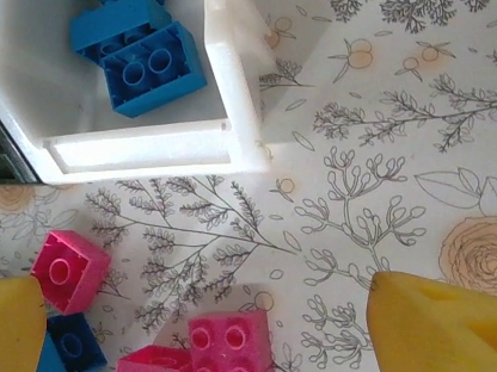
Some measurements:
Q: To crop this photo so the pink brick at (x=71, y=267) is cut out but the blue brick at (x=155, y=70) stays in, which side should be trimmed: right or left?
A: left
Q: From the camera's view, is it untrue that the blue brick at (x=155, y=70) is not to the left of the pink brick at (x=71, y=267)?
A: no
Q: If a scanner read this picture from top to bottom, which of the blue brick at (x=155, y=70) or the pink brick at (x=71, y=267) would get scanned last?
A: the pink brick
